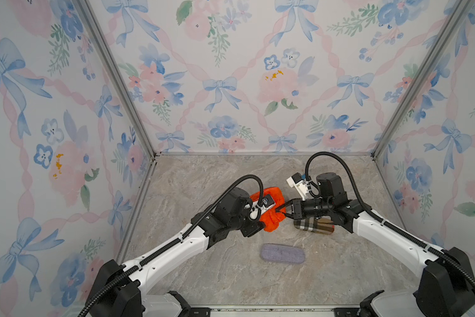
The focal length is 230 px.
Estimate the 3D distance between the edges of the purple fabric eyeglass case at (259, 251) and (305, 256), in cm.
17.1
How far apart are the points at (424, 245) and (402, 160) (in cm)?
71.1
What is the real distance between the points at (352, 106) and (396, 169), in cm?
36.8
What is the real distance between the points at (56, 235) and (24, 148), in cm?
24.8
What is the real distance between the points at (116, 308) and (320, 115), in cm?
103.6
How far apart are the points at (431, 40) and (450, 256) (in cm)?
80.3
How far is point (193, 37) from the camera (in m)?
0.85
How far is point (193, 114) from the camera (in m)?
1.09
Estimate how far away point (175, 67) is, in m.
0.92
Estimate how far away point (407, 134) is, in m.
1.03
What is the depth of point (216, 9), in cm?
78.4
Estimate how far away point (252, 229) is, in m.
0.71
